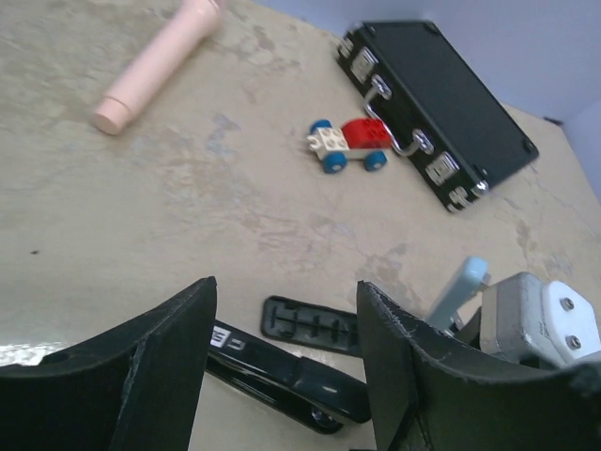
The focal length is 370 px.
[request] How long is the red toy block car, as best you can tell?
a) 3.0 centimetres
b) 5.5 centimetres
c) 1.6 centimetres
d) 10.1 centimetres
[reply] b) 5.5 centimetres
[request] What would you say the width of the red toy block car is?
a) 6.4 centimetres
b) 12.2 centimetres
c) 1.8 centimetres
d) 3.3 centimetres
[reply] d) 3.3 centimetres
